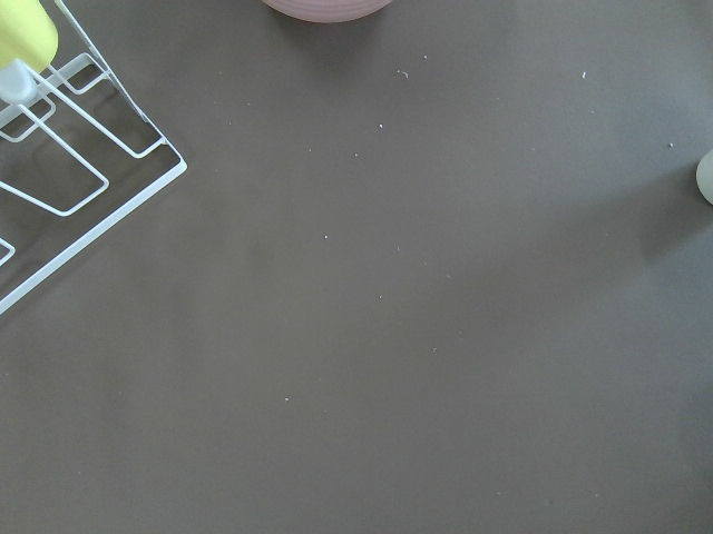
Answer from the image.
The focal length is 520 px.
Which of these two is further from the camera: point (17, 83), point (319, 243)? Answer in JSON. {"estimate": "point (319, 243)"}
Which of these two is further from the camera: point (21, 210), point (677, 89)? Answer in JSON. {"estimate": "point (677, 89)"}
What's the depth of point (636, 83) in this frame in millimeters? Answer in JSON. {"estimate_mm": 477}
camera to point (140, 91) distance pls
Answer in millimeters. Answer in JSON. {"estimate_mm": 444}
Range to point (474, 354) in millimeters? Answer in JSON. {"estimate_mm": 415}
